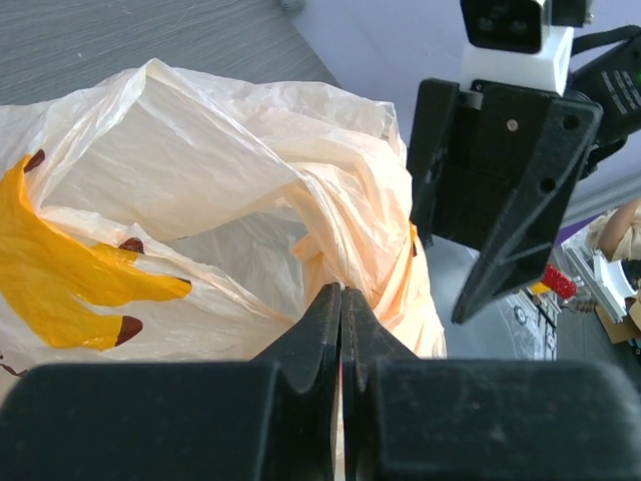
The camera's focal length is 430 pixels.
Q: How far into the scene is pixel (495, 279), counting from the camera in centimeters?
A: About 21.4 cm.
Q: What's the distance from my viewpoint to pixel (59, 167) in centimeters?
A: About 15.9 cm.
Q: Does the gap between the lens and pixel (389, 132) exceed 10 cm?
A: Yes.
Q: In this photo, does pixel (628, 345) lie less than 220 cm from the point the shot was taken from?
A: No.
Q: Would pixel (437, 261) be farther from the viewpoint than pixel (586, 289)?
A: No.
